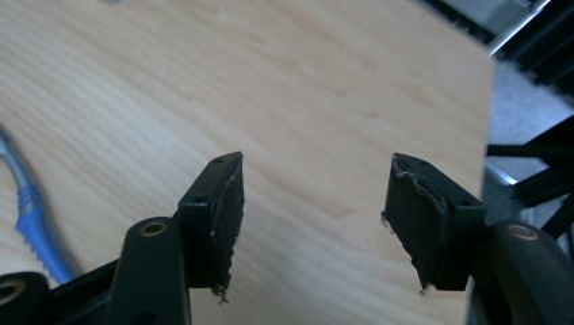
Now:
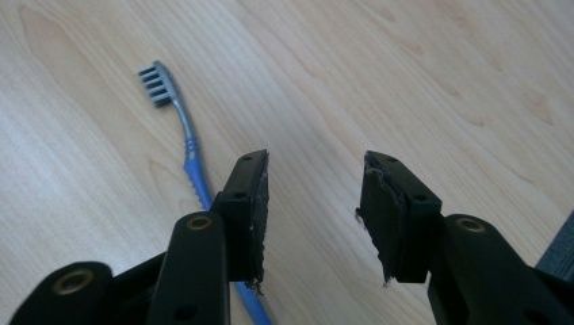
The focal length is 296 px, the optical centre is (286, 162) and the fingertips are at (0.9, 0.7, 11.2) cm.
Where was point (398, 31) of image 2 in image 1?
[271, 51]
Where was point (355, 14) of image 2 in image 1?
[224, 41]
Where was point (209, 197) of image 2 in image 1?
[60, 257]
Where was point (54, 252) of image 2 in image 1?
out of view
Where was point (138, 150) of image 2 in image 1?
out of view
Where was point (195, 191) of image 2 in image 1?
[36, 255]
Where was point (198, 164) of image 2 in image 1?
[40, 219]
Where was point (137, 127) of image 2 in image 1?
out of view
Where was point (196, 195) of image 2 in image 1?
[38, 260]
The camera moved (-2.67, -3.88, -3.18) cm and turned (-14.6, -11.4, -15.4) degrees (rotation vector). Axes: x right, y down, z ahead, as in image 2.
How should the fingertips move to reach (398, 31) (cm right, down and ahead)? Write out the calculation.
Match in image 1: (271, 51)
Lens distortion: small
Corrected for the turn = (271, 51) rotated by (14.6, 11.4, 15.4) degrees = (379, -41)
Disparity in y = -41 - 31 = -72 px
Pixels from centre = -41 - 162 = -203 px
Depth = (focal length × move down - pixels from centre × move ahead) / disparity = (296 × (-3.88) - (-203) × (-3.18)) / (-72) = (-1148.48 - 645.54) / (-72) = -1794.02 / (-72) = 24.9 cm
Right of the camera = (x - centre x) × depth / focal length = (398 - 286) × 24.9 / 296 = 9.4 cm
Down from the camera = (y - centre y) × depth / focal length = (31 - 162) × 24.9 / 296 = -11.0 cm
From the fingertips = (right, down, depth) - fingertips = (9.4, -11.0, 24.9) - (0.9, 0.7, 11.2) = (8.5, -11.7, 13.7) cm
Would closing now pinch that exact spot? no
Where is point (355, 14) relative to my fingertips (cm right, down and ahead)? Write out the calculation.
Match in image 1: (224, 41)
Lens distortion: small
Corrected for the turn = (224, 41) rotated by (14.6, 11.4, 15.4) degrees = (329, -63)
Disparity in y = -63 - 14 = -77 px
Pixels from centre = -63 - 162 = -225 px
Depth = (focal length × move down - pixels from centre × move ahead) / disparity = (296 × (-3.88) - (-225) × (-3.18)) / (-77) = (-1148.48 - 715.5) / (-77) = -1863.98 / (-77) = 24.2 cm
Right of the camera ≈ 5.7 cm
Down from the camera ≈ -12.2 cm
From the fingertips = (right, down, depth) - fingertips = (5.7, -12.2, 24.2) - (0.9, 0.7, 11.2) = (4.8, -12.9, 13.0) cm
Would closing now pinch that exact spot? no
